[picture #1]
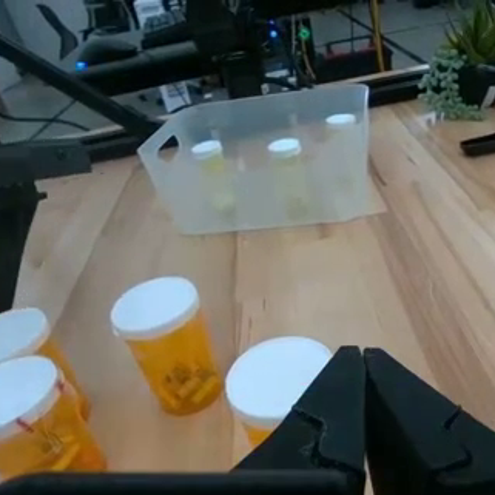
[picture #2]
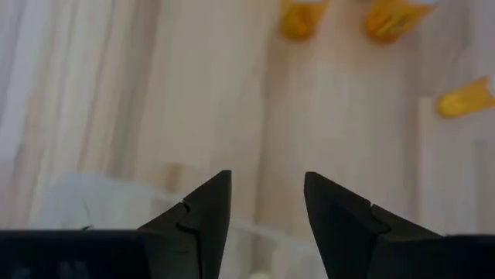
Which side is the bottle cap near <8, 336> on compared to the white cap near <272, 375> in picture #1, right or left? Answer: left
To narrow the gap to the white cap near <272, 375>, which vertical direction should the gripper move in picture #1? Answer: down
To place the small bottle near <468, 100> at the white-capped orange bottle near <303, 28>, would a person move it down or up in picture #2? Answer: up
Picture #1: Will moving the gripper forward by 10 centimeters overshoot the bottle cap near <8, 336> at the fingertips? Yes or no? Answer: No.
